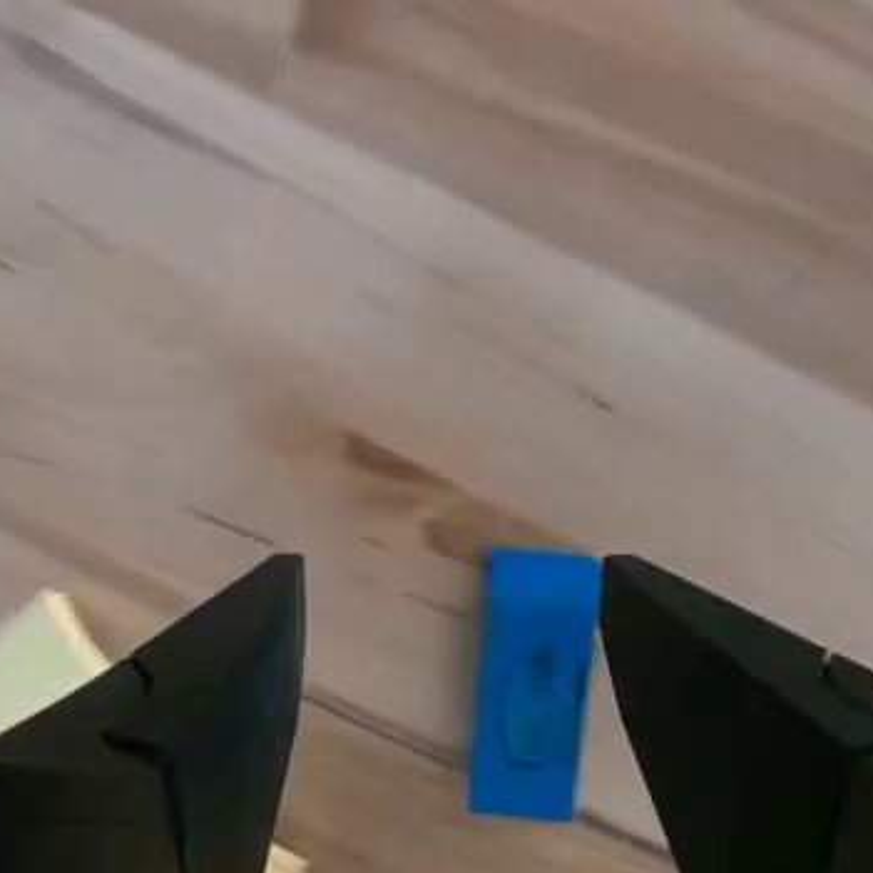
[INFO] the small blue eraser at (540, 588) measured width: 19 millimeters
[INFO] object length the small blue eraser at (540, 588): 50 millimeters
